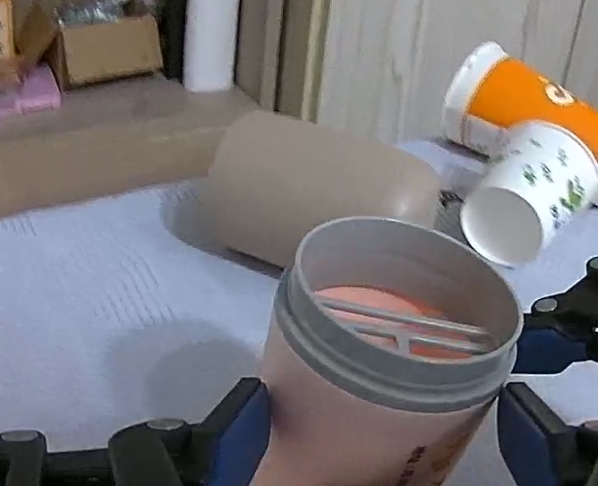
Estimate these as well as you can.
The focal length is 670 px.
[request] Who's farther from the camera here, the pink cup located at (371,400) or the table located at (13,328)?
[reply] It would be the table.
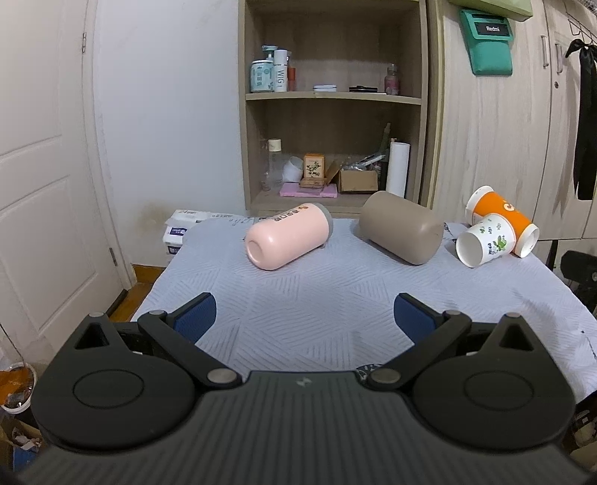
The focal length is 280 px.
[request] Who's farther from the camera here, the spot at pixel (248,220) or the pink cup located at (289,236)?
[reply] It would be the spot at pixel (248,220).
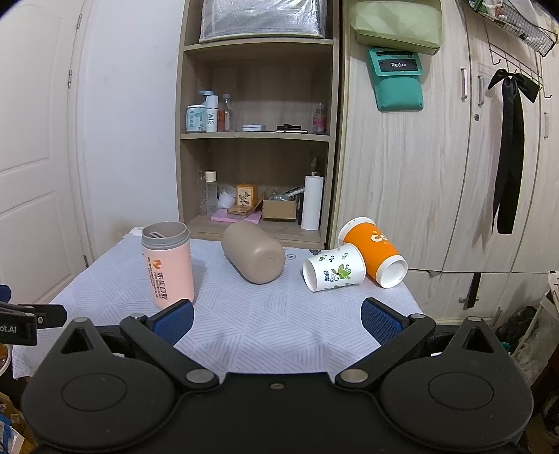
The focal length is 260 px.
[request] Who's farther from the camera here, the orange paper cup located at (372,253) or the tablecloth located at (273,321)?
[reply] It would be the orange paper cup.
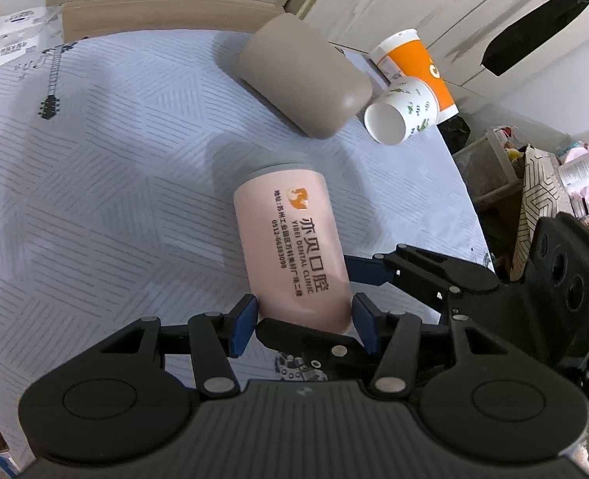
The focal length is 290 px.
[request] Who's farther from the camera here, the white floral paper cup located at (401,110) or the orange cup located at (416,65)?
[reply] It would be the orange cup.
